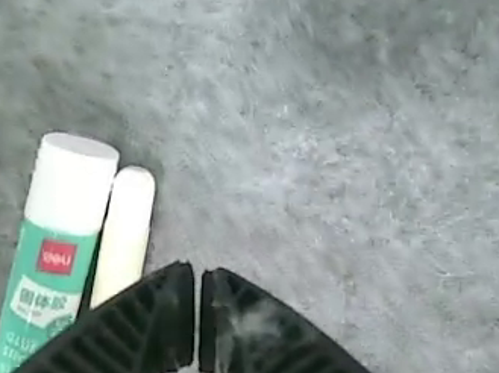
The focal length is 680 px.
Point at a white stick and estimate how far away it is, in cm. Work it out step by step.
Pixel: (120, 235)
Edges: (102, 234), (148, 243)
Apparent span = sqrt((148 - 102)^2 + (243 - 234)^2) = 47 px
Physical span ≈ 1.2 cm
Depth = focal length * physical span / apparent span = 680 * 1.2 / 47 = 17.4 cm
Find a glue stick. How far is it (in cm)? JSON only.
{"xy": [53, 252], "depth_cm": 17.7}
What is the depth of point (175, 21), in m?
0.18
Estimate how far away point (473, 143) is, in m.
0.17
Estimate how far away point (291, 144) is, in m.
0.18
